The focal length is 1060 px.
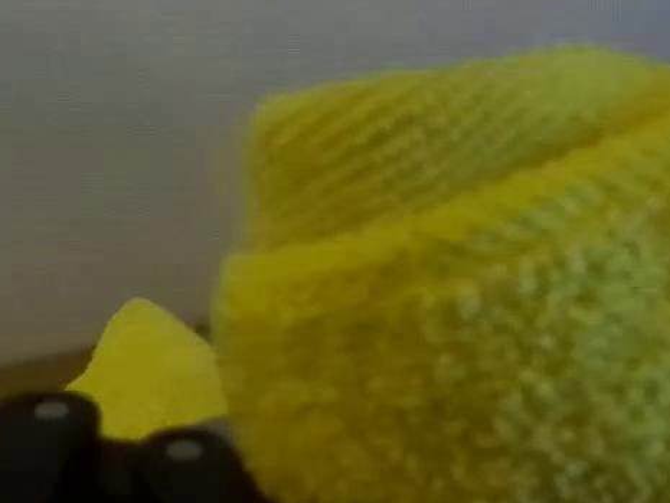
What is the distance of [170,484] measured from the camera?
114mm

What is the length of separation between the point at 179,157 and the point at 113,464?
26.5cm

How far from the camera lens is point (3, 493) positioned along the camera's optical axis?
11.0 cm

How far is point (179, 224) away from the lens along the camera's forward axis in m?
0.394

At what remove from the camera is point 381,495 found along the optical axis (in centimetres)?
10.6

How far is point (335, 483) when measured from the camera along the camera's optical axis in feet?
0.357

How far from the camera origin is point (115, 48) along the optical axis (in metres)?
0.358

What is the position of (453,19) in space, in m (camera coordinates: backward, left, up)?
(-0.360, -0.039, 0.078)

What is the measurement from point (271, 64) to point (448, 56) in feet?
0.200

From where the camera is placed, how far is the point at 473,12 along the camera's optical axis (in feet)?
1.179

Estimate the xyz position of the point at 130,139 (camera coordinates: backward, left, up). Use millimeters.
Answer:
(-376, 74, 41)

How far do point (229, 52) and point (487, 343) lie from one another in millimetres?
278

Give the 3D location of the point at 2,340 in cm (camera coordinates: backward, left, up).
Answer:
(-41.6, 13.4, -3.6)

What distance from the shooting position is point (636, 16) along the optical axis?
0.363 meters

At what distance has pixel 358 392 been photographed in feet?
0.348
